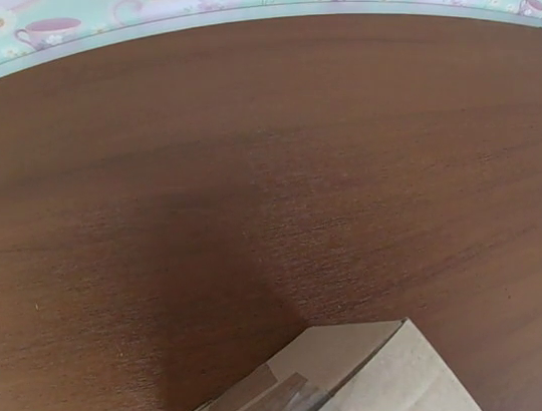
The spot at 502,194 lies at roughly 363mm from the camera.
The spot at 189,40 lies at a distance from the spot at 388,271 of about 264mm.
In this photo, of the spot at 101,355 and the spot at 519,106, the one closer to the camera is the spot at 101,355.
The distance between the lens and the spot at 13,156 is 303mm.
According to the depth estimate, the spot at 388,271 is 320mm from the camera.
